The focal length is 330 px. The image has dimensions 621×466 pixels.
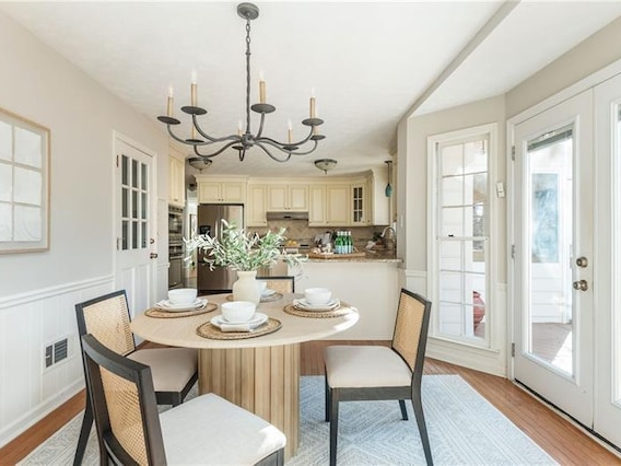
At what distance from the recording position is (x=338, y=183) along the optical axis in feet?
21.6

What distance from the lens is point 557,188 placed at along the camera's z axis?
2210 millimetres

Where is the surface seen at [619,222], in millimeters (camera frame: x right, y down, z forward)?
(1605, -54, 1745)

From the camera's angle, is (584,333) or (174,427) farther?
(584,333)

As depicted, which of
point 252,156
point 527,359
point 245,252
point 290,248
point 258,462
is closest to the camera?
point 258,462

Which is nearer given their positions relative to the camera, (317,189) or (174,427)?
(174,427)

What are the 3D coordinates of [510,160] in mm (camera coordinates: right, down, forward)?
(1555, -566, 2613)

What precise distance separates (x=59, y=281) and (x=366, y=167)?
4738 mm

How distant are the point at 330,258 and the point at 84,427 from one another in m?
2.41

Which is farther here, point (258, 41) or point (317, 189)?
point (317, 189)

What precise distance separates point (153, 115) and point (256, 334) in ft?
9.32

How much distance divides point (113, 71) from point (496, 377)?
12.2ft

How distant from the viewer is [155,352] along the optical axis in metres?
1.87

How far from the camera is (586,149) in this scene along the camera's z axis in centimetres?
192

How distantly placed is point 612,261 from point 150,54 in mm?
2968

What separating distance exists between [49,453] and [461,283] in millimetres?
3031

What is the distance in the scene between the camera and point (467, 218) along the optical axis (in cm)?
293

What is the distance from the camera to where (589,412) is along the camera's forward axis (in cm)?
189

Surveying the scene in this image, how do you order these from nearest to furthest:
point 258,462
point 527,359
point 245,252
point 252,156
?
point 258,462 → point 245,252 → point 527,359 → point 252,156

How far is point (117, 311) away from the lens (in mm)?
1837

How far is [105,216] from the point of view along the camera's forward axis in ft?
8.90

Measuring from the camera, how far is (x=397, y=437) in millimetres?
1868

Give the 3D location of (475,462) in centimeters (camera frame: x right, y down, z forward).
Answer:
(82, 114, 167)
